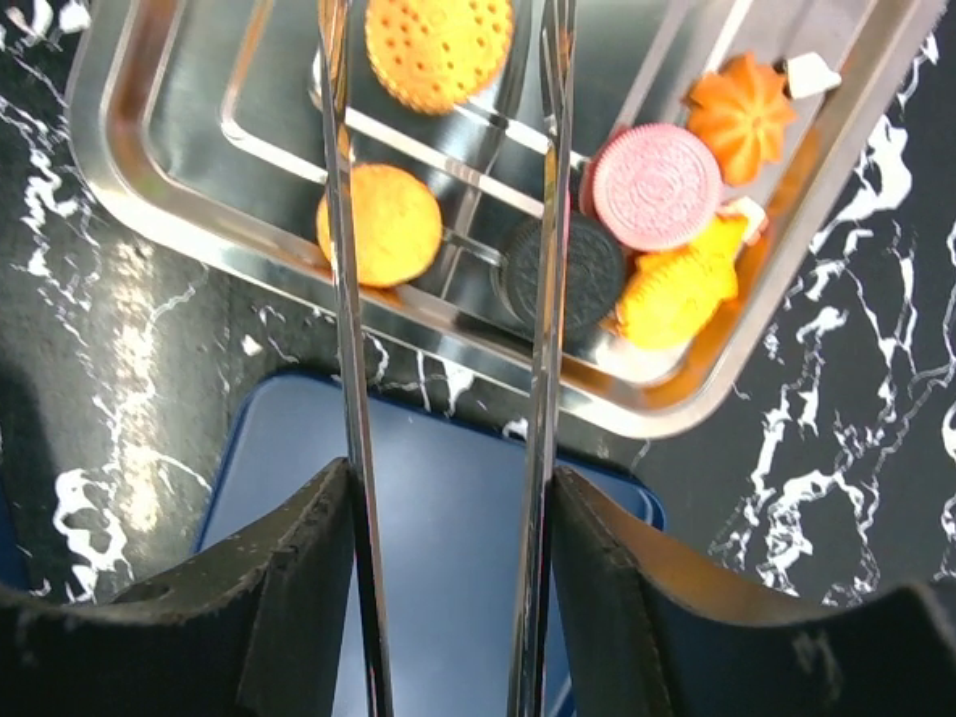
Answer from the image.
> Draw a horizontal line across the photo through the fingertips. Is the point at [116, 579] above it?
No.
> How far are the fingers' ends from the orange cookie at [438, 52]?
5.7 inches.
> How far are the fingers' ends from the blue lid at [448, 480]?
4.6 inches.
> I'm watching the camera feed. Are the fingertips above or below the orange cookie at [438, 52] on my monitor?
Below.
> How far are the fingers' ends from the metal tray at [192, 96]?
6.3 inches.
